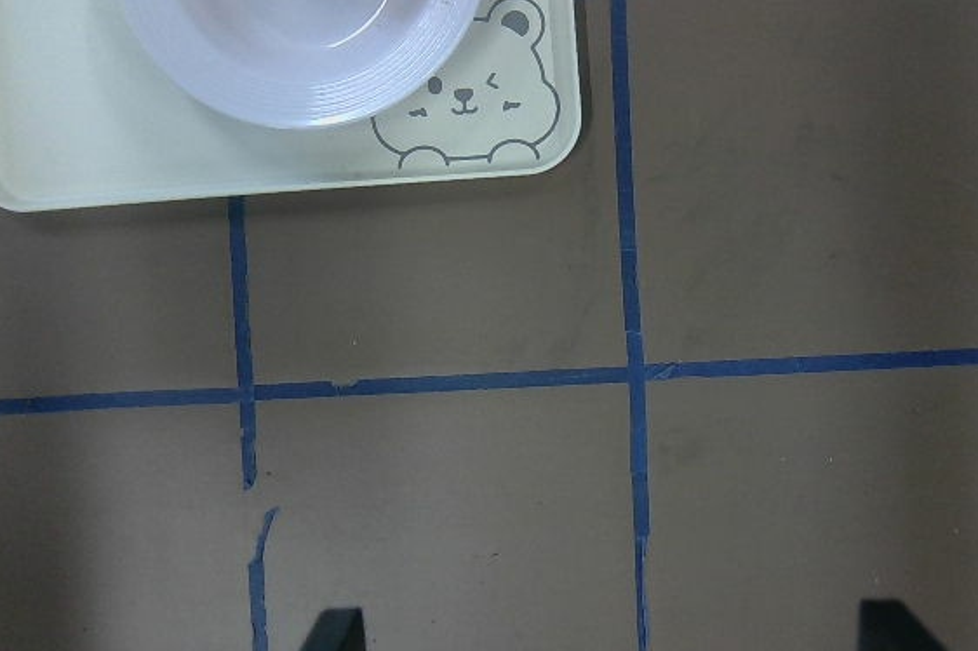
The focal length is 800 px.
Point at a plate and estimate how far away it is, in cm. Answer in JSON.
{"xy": [286, 35], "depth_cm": 49.9}
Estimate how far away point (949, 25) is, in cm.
49.5
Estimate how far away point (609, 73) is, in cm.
49.9
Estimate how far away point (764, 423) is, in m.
0.504
